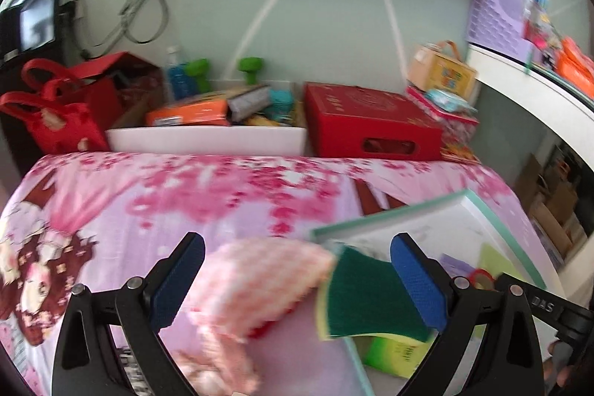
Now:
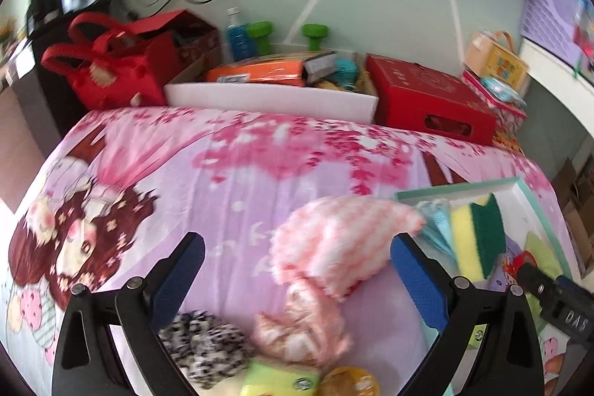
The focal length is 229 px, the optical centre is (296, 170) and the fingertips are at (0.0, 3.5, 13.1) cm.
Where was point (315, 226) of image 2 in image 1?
[216, 270]
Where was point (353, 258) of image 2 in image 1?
[249, 302]
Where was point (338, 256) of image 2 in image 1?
[229, 300]
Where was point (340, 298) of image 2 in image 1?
[240, 339]
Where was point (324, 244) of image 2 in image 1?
[218, 289]
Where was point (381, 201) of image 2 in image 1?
[289, 242]
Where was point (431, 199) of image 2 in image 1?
[349, 235]
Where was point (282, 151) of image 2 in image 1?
[204, 194]
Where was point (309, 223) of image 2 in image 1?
[212, 268]
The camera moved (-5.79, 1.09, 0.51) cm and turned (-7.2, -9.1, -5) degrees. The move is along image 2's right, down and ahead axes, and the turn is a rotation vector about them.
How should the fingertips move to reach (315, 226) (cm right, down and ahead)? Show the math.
In image 1: (216, 270)
Lens distortion: too large to triangulate
Depth ≈ 17.3 cm
Right of the camera = (x - centre x) · depth / focal length = (315 - 296) · 17.3 / 229 = 1.4 cm
Down from the camera = (y - centre y) · depth / focal length = (226 - 170) · 17.3 / 229 = 4.2 cm
From the fingertips = (right, down, depth) - fingertips = (1.4, 4.2, 17.3) - (0.0, 3.5, 13.1) = (1.4, 0.7, 4.2) cm
Between the fingers? no
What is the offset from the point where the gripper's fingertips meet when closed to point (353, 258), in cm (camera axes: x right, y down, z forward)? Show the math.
In image 1: (249, 302)
Lens distortion: too large to triangulate
Depth ≈ 15.3 cm
Right of the camera ≈ 4.1 cm
Down from the camera ≈ 6.3 cm
From the fingertips = (right, down, depth) - fingertips = (4.1, 6.3, 15.3) - (0.0, 3.5, 13.1) = (4.1, 2.8, 2.2) cm
Between the fingers? no
